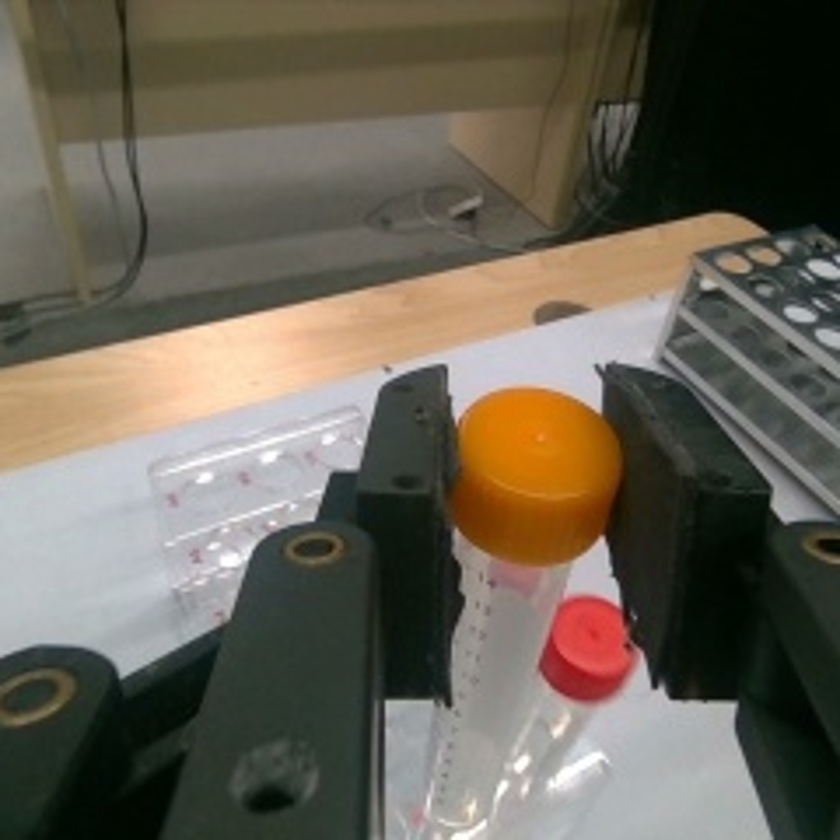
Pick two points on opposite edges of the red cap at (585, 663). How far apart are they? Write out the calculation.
Physical size ≈ 2.1 cm
Edges: (574, 699), (606, 602)
Apparent size = sqrt((606 - 574)^2 + (699 - 602)^2) = 102 px
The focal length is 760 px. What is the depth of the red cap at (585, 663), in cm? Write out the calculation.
Depth = focal length * physical size / apparent size = 760 * 2.1 / 102 = 15.6 cm
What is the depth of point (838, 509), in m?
0.365
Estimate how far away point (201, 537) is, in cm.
23.9
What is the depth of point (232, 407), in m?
0.414
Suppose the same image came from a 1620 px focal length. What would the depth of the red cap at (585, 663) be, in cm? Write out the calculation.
Depth = focal length * physical size / apparent size = 1620 * 2.1 / 102 = 33.4 cm
